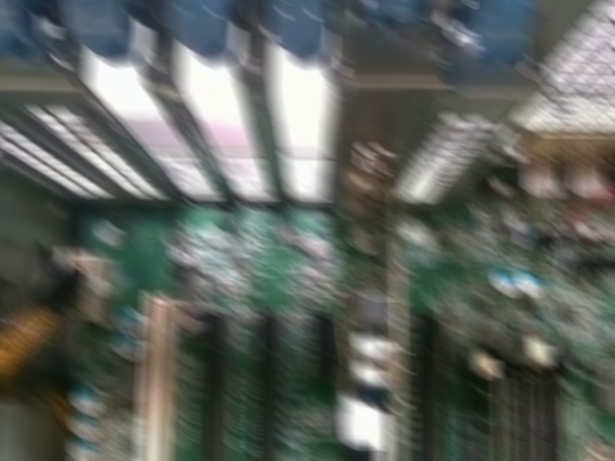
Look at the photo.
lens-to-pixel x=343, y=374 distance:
9 inches.
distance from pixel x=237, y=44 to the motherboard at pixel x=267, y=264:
5 inches.
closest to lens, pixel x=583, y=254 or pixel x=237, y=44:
Pixel x=237, y=44.
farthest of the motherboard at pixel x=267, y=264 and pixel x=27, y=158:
The motherboard at pixel x=267, y=264.
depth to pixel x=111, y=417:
9 inches.
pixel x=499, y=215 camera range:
9 inches.
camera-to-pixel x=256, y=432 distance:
9 inches.
